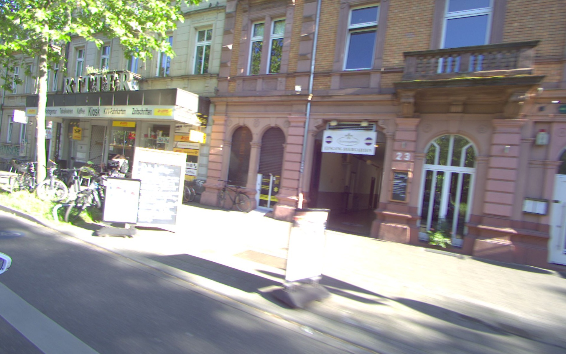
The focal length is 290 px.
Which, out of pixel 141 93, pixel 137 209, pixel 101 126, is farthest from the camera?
pixel 101 126

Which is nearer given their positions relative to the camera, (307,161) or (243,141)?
(307,161)

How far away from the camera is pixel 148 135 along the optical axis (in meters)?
15.0

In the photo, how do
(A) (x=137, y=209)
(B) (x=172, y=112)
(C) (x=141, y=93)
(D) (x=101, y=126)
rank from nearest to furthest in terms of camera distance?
(A) (x=137, y=209), (B) (x=172, y=112), (C) (x=141, y=93), (D) (x=101, y=126)

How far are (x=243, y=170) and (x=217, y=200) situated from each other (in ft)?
5.29

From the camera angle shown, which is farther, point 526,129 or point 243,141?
point 243,141

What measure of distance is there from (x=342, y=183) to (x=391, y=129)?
6.84m

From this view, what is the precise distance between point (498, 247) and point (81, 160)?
19893mm

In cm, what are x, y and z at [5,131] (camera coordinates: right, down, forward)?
(-2060, -382, 2151)

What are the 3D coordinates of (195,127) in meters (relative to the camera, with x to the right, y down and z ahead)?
(-3.98, -2.47, 12.97)

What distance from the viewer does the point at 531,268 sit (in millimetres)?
7050

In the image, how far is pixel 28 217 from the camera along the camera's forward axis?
256 inches

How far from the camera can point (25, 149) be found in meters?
19.4

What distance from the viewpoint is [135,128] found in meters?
17.1

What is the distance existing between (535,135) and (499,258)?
3.26 meters

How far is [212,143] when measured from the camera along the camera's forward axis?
12164mm

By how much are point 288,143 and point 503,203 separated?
262 inches

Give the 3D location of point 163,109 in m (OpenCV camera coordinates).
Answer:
(-4.65, -2.81, 11.23)

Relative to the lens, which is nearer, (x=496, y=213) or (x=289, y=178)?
(x=496, y=213)

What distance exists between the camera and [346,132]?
1014 centimetres

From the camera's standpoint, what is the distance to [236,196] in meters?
11.5

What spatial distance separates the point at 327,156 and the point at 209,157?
17.3 ft

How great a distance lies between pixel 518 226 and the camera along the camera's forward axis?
7682mm
